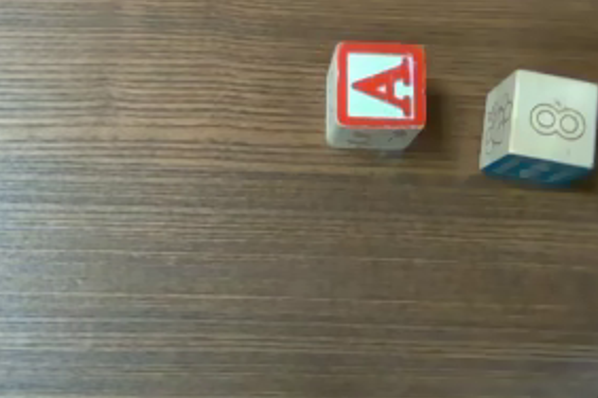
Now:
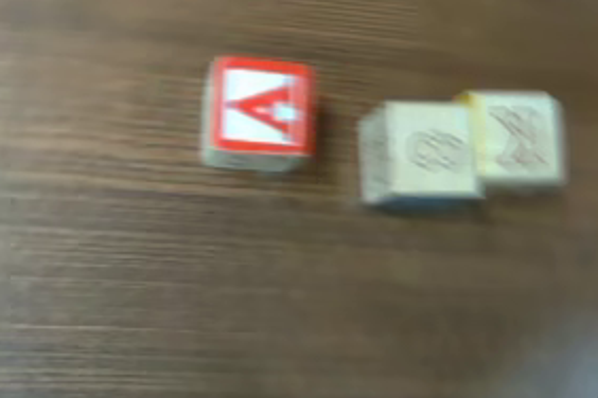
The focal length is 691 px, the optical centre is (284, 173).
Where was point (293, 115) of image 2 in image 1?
[412, 92]
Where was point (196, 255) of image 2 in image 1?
[325, 228]
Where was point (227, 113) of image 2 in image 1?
[350, 92]
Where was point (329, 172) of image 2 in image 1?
[446, 148]
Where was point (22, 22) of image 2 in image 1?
[160, 26]
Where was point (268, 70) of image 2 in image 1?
[386, 52]
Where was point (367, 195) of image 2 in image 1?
[488, 164]
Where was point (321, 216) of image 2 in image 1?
[440, 190]
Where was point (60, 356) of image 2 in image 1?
[208, 322]
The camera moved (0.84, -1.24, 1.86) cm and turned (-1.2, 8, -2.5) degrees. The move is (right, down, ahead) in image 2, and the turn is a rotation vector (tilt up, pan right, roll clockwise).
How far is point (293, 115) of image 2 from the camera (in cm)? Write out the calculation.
In image 1: (412, 92)
Lens distortion: small
Without the rotation = (412, 92) rotated by (1.2, -8, 2.5) degrees = (318, 82)
Shift in y = 82 - 115 = -33 px
Pixels from centre = 82 - 173 = -91 px
Depth = (focal length × move down - pixels from centre × move ahead) / shift = (691 × (-1.24) - (-91) × 1.86) / (-33) = (-856.84 - (-169.26)) / (-33) = -687.58 / (-33) = 20.8 cm
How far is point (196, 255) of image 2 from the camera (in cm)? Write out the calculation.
In image 1: (325, 228)
Lens distortion: small
Without the rotation = (325, 228) rotated by (1.2, -8, 2.5) degrees = (226, 213)
Shift in y = 213 - 255 = -42 px
Pixels from centre = 213 - 173 = 40 px
Depth = (focal length × move down - pixels from centre × move ahead) / shift = (691 × (-1.24) - 40 × 1.86) / (-42) = (-856.84 - 74.4) / (-42) = -931.24 / (-42) = 22.2 cm
